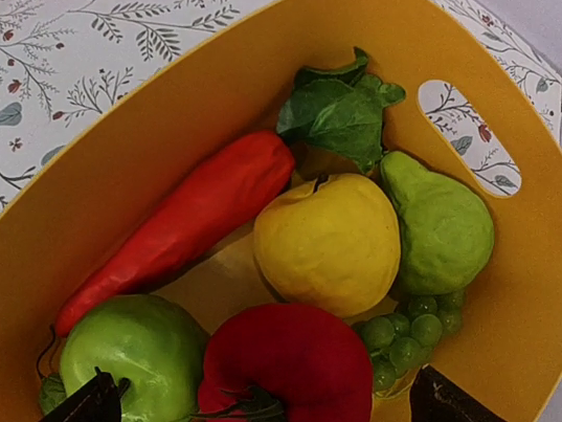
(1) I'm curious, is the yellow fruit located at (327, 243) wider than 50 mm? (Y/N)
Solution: Y
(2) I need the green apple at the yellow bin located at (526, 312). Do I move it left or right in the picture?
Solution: right
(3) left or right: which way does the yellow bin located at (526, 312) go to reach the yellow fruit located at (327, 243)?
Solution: left
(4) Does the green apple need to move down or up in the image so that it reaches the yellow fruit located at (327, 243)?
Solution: up
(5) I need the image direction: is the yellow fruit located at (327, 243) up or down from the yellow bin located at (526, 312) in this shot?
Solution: up
